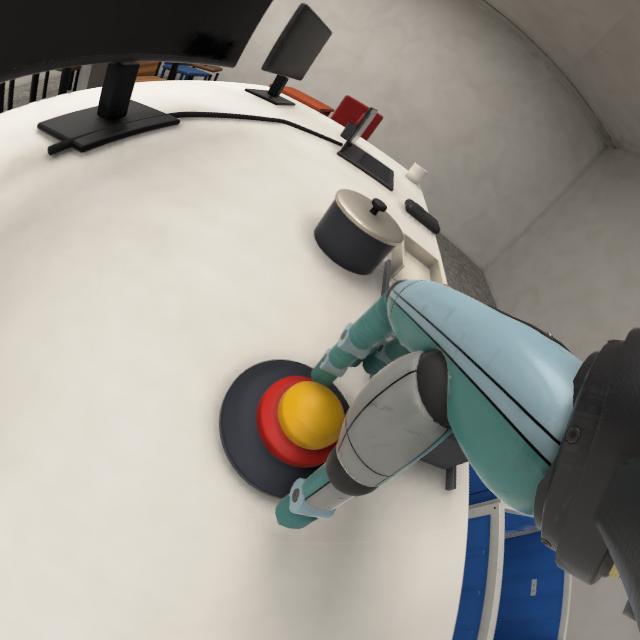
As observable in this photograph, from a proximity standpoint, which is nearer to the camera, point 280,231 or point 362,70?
point 280,231

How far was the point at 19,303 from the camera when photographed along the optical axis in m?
0.14

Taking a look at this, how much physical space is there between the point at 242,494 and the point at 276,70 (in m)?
1.33

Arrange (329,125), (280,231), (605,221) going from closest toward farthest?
(280,231) < (329,125) < (605,221)

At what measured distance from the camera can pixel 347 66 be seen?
2.72 metres

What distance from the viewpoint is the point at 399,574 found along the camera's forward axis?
7.10 inches

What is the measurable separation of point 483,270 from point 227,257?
4.88 metres

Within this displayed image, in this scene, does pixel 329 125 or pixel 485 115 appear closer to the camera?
pixel 329 125

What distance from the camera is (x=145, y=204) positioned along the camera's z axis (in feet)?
0.94

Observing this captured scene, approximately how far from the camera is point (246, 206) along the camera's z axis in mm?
387

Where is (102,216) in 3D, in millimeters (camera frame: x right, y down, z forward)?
(-248, -118, 241)

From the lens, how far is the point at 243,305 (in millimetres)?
280

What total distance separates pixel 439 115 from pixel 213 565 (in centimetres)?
435.8

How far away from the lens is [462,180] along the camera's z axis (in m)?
3.40

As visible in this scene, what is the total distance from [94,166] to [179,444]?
39.2 centimetres

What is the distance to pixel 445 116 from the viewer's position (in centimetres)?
287.0

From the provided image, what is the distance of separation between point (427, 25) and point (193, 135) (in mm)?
4117

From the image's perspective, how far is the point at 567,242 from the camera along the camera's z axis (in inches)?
102.17

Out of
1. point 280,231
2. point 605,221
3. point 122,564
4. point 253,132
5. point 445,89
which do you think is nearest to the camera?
point 122,564

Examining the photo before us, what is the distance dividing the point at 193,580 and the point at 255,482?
0.294 ft

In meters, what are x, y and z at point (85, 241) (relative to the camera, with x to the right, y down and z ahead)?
(-0.242, -0.081, 0.214)

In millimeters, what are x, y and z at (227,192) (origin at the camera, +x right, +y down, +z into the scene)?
(-140, -194, 385)

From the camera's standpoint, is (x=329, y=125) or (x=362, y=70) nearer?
(x=329, y=125)
